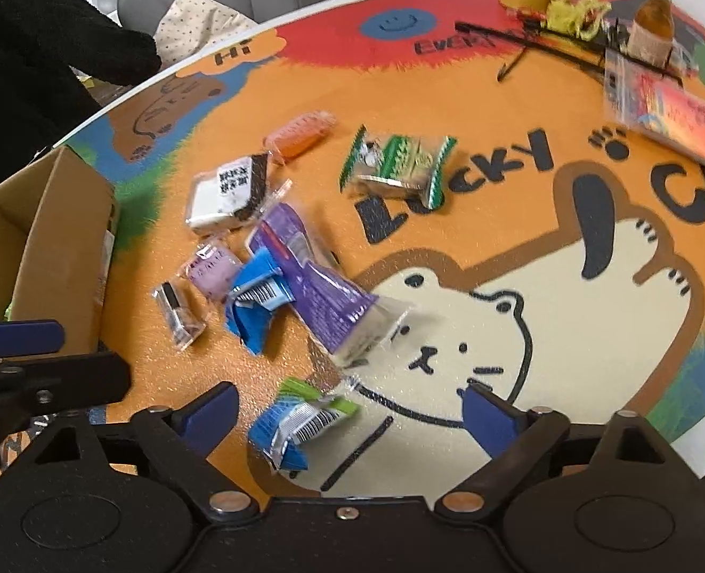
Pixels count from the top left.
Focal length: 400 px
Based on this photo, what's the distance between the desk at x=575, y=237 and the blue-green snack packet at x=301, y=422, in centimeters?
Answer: around 21.7 centimeters
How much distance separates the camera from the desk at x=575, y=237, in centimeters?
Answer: around 24.7 centimeters
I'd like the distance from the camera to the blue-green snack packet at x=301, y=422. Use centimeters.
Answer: around 20.6 centimeters
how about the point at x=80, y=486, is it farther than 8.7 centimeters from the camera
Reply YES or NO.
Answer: NO
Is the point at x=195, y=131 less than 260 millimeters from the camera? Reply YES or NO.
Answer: NO
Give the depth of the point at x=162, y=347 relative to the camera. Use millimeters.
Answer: around 274 millimeters
